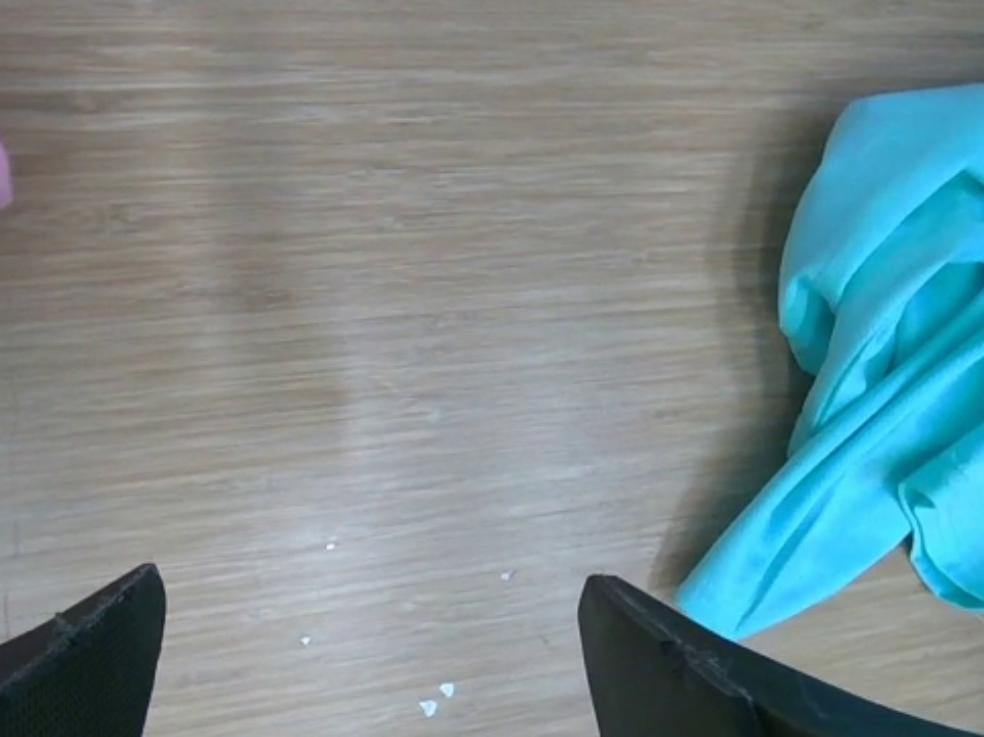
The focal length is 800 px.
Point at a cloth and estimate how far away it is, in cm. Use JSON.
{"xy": [913, 274], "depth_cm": 26.5}
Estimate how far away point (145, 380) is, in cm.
26.7
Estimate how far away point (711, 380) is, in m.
0.319
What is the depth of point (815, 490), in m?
0.306
